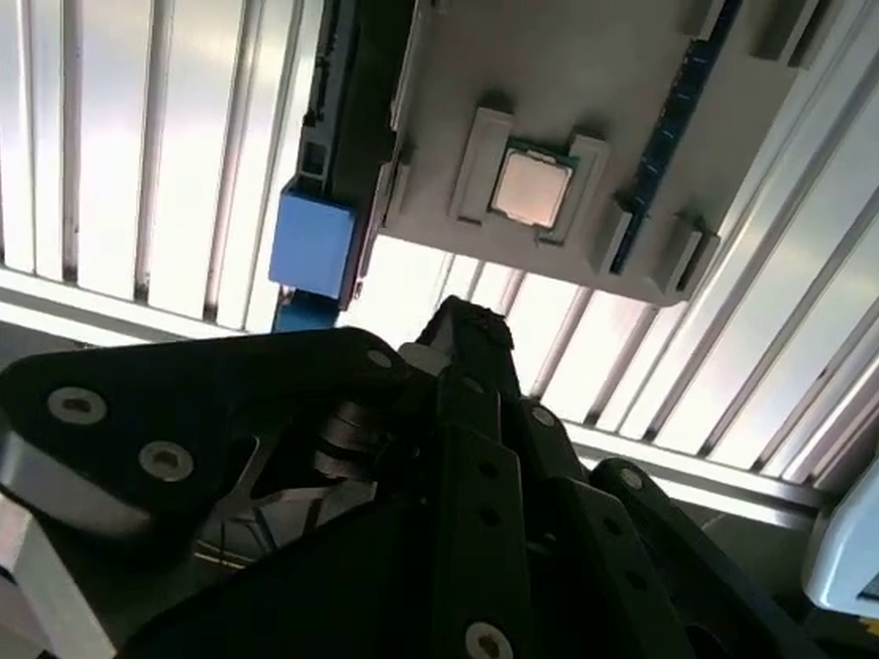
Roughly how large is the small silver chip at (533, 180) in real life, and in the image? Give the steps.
Actual size ~ 3.3 cm
Opposite edges: (519, 222), (542, 154)
Apparent size = sqrt((542 - 519)**2 + (222 - 154)**2) = 72 px
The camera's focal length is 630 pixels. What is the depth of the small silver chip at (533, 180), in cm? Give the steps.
Distance from the camera = focal length * actual size / apparent size = 630 * 3.3 / 72 = 28.9 cm
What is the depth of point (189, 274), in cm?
35.2
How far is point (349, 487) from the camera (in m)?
0.112
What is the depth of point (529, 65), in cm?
28.1
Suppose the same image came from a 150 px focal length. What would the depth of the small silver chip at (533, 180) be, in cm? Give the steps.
Distance from the camera = focal length * actual size / apparent size = 150 * 3.3 / 72 = 6.9 cm
